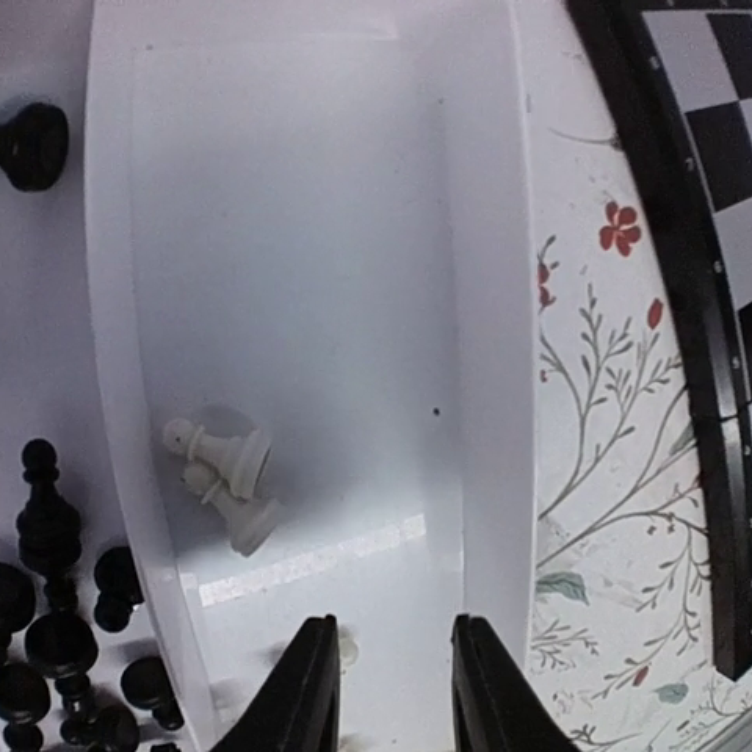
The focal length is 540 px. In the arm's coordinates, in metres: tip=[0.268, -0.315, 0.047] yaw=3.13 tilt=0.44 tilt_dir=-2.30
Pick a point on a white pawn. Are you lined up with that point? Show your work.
White pawn: pixel (237, 458)
Where the gripper would land: (350, 550)
Error right in the picture ≈ -0.027 m
Error up in the picture ≈ 0.028 m
Picture right, in the arm's axes = (cos(yaw), sin(yaw)) = (cos(3.13), sin(3.13)) = (-1.000, 0.012)
Picture up, in the arm's axes = (-sin(yaw), cos(yaw)) = (-0.012, -1.000)
Move = error right · picture right + error up · picture up = -0.027 · (-1.000, 0.012) + 0.028 · (-0.012, -1.000) = (0.027, -0.028) m
Target = tip + move = (0.268, -0.315) + (0.027, -0.028) = (0.295, -0.343) m
Length of the move = √(0.027² + (-0.028)²) = 0.039 m
Lined up (within 0.02 m)? 0.039 ≥ 0.02, so no
